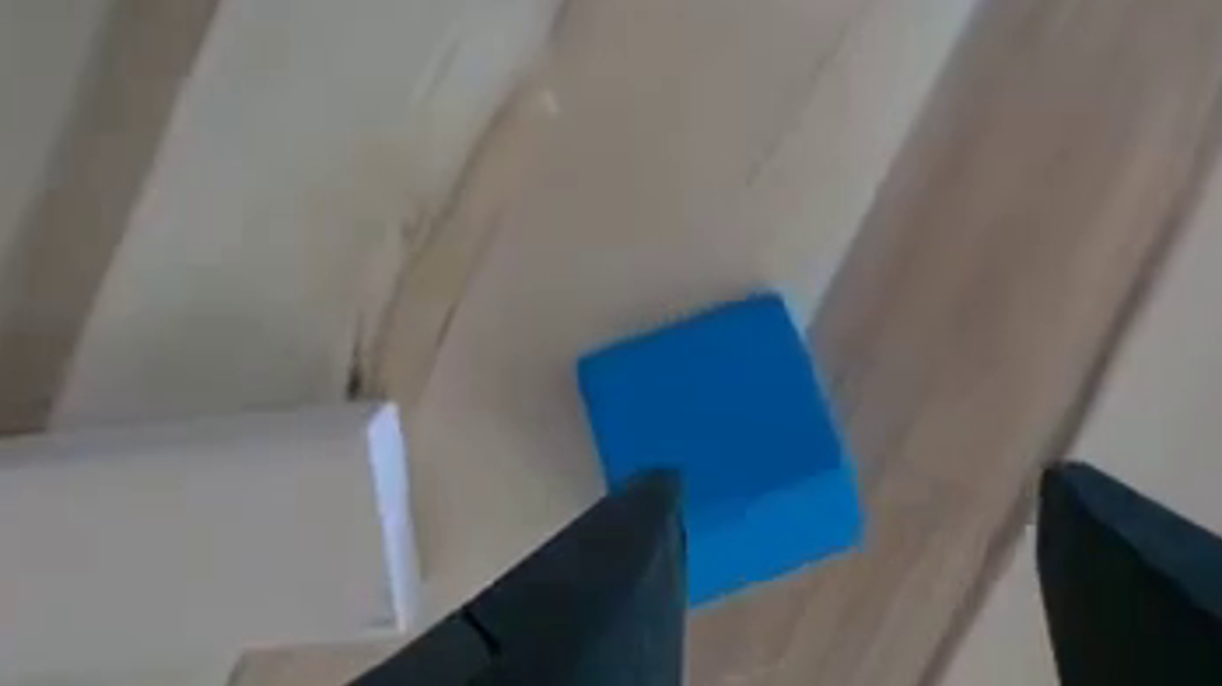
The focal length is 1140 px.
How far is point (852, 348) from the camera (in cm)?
17.0
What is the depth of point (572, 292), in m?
0.165
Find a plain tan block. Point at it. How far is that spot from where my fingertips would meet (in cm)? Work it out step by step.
Where the fingertips would meet: pixel (870, 512), depth ~ 10.9 cm
Plain tan block: pixel (152, 554), depth ~ 15.8 cm
Forward = object depth - fingertip depth = 15.8 - 10.9 = 4.9 cm
Right of the fingertips ~ -9.6 cm
Down from the fingertips ~ 1.5 cm
Total distance = sqrt(forward**2 + right**2 + down**2) = sqrt(4.9**2 + (-9.6)**2 + 1.5**2) = 10.9 cm
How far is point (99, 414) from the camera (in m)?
0.164
